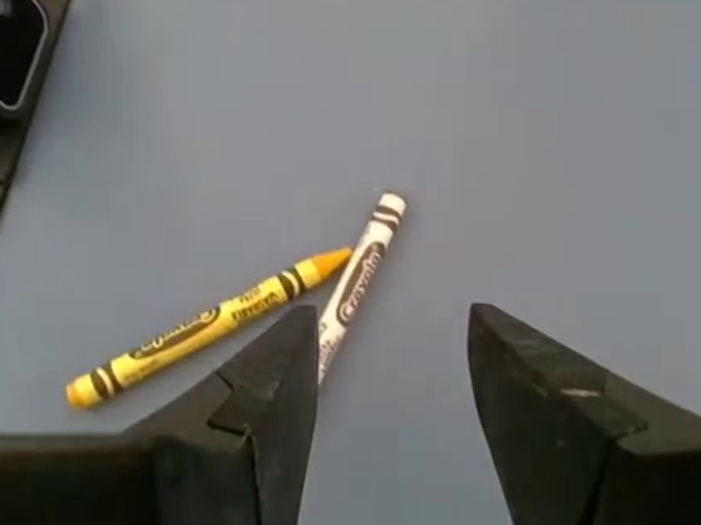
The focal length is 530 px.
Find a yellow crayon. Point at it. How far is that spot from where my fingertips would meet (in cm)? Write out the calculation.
Where the fingertips would meet: at (395, 334), depth: about 10.9 cm
Yellow crayon: at (100, 384), depth: about 15.2 cm
Ahead = object depth - fingertip depth = 15.2 - 10.9 = 4.3 cm
Right of the fingertips: about -8.0 cm
Down from the fingertips: about 2.2 cm
Straight-line distance = sqrt(ahead^2 + right^2 + down^2) = sqrt(4.3^2 + (-8.0)^2 + 2.2^2) = 9.3 cm
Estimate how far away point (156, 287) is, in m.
0.169
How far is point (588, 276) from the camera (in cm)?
17.4
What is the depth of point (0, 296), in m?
0.167
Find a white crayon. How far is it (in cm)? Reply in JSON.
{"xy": [370, 251], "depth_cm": 16.7}
